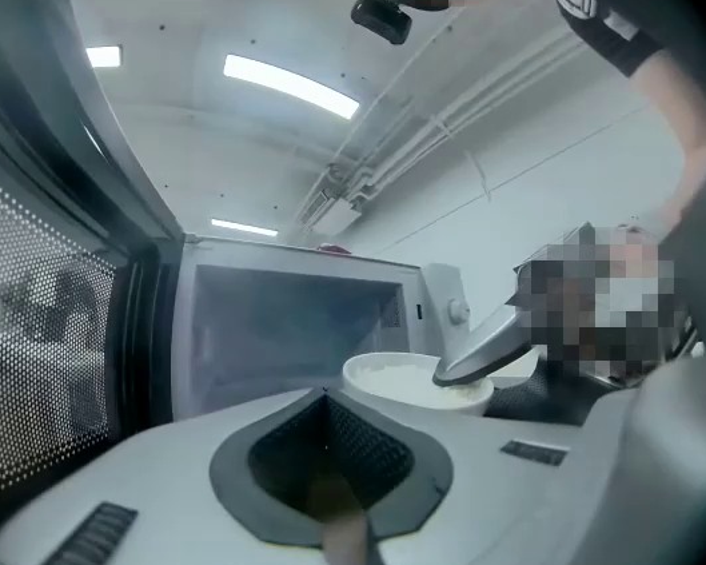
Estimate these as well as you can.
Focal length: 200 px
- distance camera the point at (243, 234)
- 408.6 cm from the camera.
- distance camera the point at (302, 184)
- 325.0 cm from the camera.
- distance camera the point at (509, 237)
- 163.5 cm from the camera.
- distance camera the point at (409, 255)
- 258.5 cm from the camera.
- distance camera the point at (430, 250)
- 233.5 cm from the camera.
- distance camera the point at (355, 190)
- 278.3 cm from the camera.
